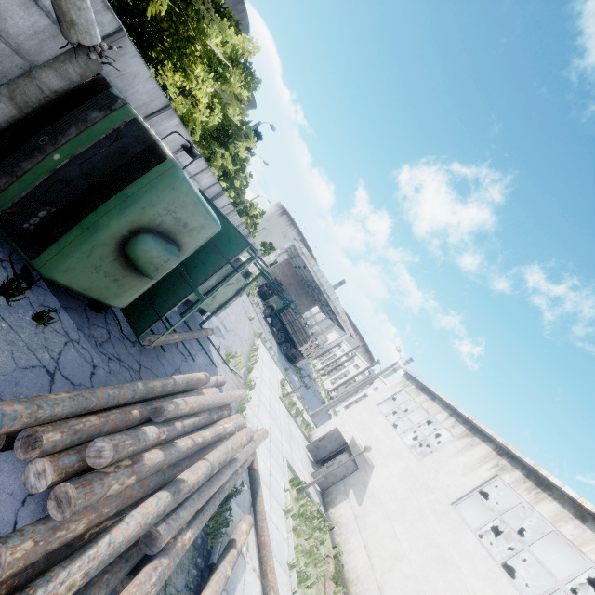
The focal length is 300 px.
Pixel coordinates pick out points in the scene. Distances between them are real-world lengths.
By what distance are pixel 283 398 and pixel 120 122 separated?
1762cm

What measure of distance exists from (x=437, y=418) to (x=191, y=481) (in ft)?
46.6

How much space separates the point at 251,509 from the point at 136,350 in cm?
512

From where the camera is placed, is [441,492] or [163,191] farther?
[441,492]

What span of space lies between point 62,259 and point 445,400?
662 inches

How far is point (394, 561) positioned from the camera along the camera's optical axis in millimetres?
10391

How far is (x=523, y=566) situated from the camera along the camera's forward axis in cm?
2083

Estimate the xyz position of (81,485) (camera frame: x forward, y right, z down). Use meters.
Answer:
(3.09, -2.25, 1.96)

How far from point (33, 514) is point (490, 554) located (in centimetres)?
1199

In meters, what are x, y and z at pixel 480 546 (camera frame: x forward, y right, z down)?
(9.47, 5.81, 7.92)

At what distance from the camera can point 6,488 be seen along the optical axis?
3.29 m

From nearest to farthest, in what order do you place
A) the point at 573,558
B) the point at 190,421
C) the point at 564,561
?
the point at 190,421
the point at 573,558
the point at 564,561

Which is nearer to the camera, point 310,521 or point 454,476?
point 310,521

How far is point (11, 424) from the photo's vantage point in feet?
9.48

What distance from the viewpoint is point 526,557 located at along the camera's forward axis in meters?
19.6

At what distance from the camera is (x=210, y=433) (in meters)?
6.09

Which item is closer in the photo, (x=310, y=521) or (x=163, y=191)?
(x=163, y=191)

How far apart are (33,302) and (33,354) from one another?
107cm

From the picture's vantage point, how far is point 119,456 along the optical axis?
12.0 feet

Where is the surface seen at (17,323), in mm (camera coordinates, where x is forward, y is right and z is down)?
(4551, -4288, 405)

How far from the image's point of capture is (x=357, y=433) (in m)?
17.6

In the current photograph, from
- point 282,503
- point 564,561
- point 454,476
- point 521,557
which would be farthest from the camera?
point 521,557

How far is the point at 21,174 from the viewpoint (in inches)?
187
